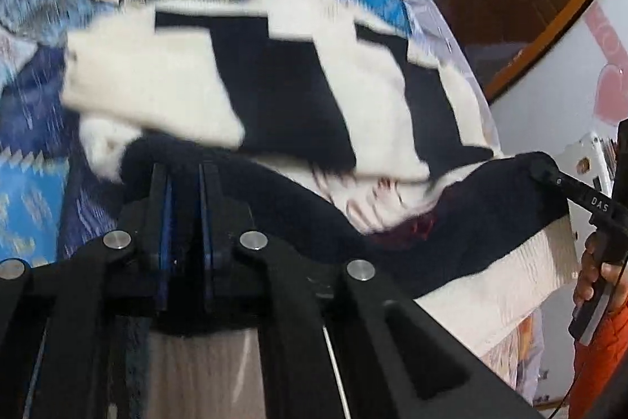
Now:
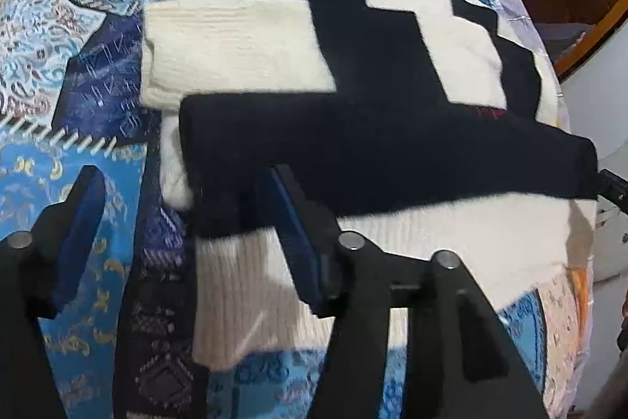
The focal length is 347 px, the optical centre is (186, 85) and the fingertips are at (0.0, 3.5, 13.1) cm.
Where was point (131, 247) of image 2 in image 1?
[55, 247]
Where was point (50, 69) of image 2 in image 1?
out of view
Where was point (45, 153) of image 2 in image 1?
out of view
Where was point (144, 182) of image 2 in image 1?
[66, 193]
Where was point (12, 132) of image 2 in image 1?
out of view
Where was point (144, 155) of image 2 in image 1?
[66, 170]
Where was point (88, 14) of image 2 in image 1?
[21, 45]
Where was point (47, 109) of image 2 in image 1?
out of view
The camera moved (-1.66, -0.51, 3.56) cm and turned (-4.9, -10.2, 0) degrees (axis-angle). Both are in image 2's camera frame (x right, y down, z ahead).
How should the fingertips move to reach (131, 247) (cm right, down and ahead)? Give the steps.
Match in image 1: (55, 247)
Lens distortion: too large to triangulate
Depth by eye ≈ 18.4 cm
Right of the camera ≈ -3.2 cm
Down from the camera ≈ 9.4 cm
From the fingertips = (right, down, depth) - fingertips = (-3.2, 9.4, 18.4) - (0.0, 3.5, 13.1) = (-3.2, 5.9, 5.3) cm
Between the fingers? no
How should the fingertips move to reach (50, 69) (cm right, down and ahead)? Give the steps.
Match in image 1: out of view, so can't triangulate
Depth by eye ≈ 25.3 cm
Right of the camera ≈ -10.5 cm
Down from the camera ≈ -1.3 cm
From the fingertips = (right, down, depth) - fingertips = (-10.5, -1.3, 25.3) - (0.0, 3.5, 13.1) = (-10.5, -4.8, 12.2) cm
Between the fingers? no
